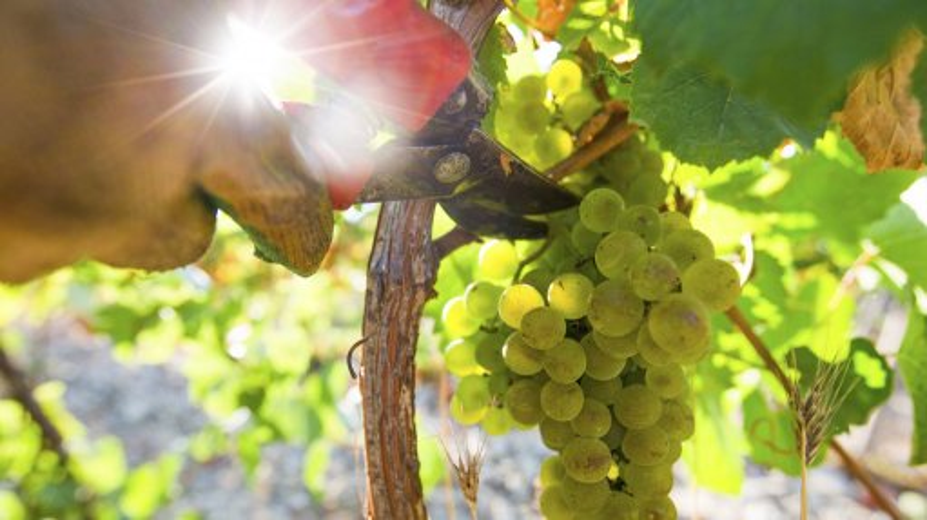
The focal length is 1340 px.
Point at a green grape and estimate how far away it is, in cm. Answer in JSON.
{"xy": [712, 283], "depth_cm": 35.7}
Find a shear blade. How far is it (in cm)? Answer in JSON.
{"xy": [510, 182], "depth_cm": 35.9}
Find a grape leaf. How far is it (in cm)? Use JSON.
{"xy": [702, 116], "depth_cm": 35.1}
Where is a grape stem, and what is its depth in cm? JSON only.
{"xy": [594, 147], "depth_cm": 41.5}
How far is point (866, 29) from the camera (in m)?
0.245
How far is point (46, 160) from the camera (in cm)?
24.9
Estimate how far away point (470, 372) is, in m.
0.419
